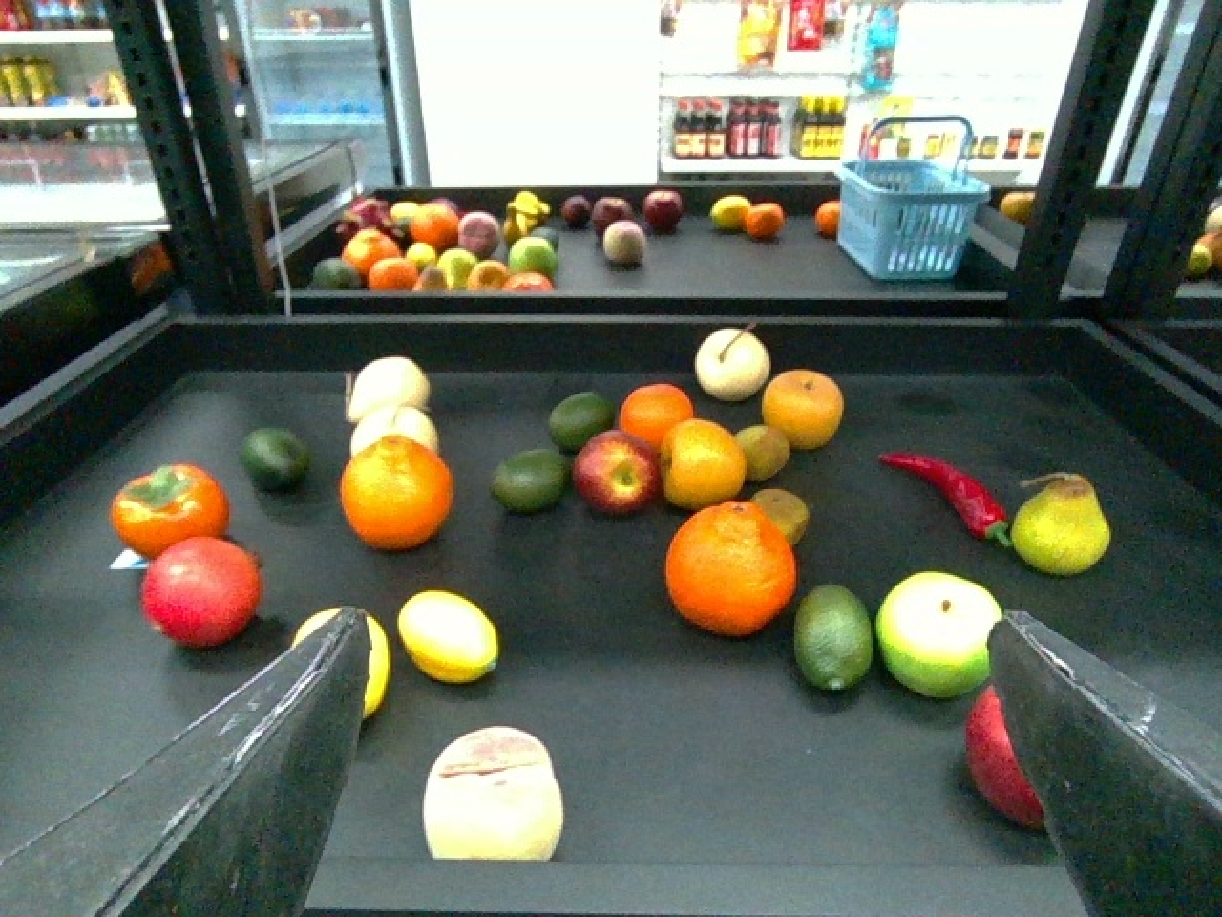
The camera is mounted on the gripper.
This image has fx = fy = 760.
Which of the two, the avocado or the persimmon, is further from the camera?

The persimmon

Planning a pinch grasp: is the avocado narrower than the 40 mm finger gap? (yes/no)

No

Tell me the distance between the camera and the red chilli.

About 761 mm

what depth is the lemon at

About 539 mm

